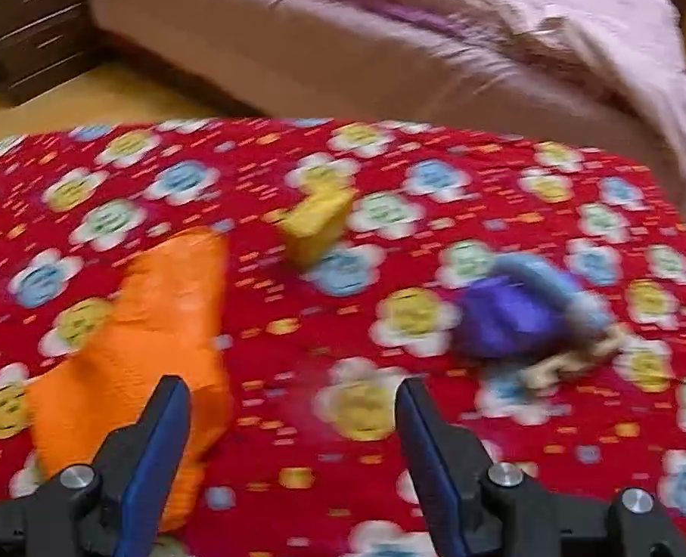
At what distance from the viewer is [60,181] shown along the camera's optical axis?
0.264 m

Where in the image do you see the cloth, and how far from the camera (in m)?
(365, 531), 0.157 m

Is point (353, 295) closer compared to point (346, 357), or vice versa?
point (346, 357)

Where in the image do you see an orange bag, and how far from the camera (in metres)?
(146,341), 0.164 metres

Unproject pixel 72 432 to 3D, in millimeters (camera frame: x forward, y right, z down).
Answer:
(145, -99, 59)

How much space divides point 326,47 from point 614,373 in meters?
0.888

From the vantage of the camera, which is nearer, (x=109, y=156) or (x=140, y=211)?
(x=140, y=211)

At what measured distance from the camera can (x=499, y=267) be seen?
226 millimetres

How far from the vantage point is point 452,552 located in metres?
0.069

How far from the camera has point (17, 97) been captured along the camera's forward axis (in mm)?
1302

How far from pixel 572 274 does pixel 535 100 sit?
0.586 metres

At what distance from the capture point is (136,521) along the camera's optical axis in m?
0.070

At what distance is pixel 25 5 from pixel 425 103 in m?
1.398

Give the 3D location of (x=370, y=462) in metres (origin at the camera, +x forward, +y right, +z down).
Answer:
(0.176, 0.012, 0.074)

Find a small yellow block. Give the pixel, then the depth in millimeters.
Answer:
[316, 216], 224 millimeters

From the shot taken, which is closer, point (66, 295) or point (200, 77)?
point (66, 295)

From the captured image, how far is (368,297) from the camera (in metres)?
0.229

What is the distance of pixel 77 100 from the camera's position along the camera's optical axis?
1342mm

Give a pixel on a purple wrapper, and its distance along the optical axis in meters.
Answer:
(513, 314), 0.202 meters

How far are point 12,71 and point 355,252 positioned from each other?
5.529 ft

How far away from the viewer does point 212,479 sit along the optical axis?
163 mm
